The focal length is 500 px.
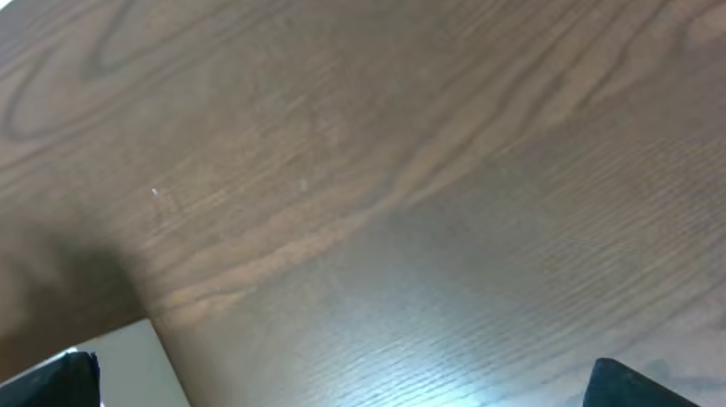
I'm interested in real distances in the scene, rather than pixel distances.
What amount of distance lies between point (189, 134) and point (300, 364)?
0.216m

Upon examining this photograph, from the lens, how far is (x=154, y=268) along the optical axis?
0.429 m

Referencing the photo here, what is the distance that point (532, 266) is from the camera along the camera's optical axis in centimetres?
37.3

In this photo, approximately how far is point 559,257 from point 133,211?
1.160ft

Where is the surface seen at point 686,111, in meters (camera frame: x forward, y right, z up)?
(0.355, 0.223, 0.063)

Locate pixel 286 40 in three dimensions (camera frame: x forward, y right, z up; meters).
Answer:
(0.406, -0.062, 0.132)

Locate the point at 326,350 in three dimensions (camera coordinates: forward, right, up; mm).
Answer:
(401, -30, -120)

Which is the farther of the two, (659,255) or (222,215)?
(222,215)

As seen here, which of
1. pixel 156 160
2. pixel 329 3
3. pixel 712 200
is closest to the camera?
pixel 712 200

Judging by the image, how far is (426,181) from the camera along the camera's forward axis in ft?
1.267

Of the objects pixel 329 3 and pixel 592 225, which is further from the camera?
pixel 329 3

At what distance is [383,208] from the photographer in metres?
0.392

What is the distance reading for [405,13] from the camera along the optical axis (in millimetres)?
389

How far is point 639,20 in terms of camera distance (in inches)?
14.16

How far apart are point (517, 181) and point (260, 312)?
229 mm

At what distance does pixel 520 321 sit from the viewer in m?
0.374

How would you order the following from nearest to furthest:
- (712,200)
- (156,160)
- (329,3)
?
(712,200)
(329,3)
(156,160)

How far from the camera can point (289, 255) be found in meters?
0.406

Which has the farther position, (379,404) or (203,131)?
(203,131)

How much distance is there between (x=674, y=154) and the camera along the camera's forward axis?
1.168 feet

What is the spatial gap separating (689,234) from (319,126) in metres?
0.278

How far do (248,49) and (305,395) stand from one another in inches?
11.40

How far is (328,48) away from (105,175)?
22.9 cm
